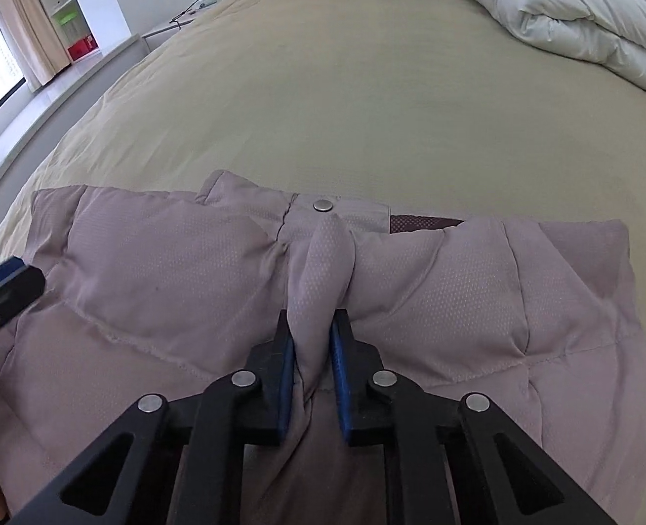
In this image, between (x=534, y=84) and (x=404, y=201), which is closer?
(x=404, y=201)

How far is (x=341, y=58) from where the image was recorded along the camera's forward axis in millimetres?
366

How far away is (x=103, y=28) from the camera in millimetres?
942

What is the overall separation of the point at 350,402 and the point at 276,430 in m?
0.020

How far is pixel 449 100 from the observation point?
0.290m

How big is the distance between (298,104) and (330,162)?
0.109 m

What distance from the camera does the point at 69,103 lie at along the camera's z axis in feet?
2.744

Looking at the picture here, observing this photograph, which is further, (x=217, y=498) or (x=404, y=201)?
(x=404, y=201)

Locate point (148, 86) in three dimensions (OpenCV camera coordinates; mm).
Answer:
(-310, -311, 420)

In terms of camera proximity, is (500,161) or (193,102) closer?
(500,161)

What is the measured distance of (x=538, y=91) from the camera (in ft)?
0.984

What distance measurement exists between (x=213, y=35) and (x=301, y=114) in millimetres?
473

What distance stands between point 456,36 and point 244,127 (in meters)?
0.424

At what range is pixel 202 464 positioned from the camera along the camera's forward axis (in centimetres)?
4.8

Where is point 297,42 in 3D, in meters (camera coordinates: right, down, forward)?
(-0.040, -0.369, 0.422)

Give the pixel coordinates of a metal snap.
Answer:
[322,205]

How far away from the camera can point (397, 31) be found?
419 mm

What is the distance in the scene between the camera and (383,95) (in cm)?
30.4
